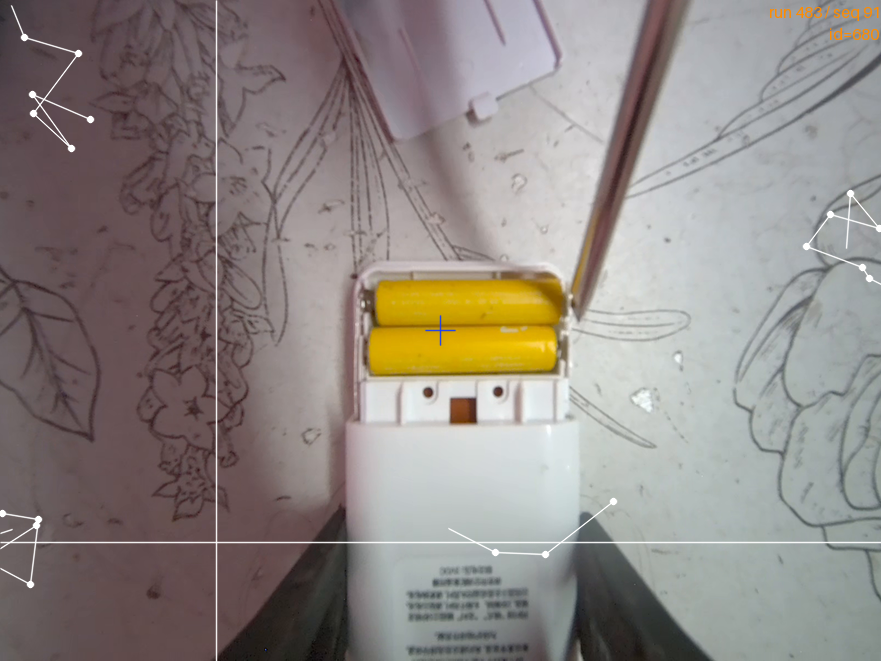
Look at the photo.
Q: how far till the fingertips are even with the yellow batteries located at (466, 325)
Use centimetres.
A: about 1.6 cm
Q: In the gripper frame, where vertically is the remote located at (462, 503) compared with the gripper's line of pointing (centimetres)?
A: up by 1.9 cm
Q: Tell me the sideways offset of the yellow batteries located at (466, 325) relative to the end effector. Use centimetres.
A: right by 0.2 cm
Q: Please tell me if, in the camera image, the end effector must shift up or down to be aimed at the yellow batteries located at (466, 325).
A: up
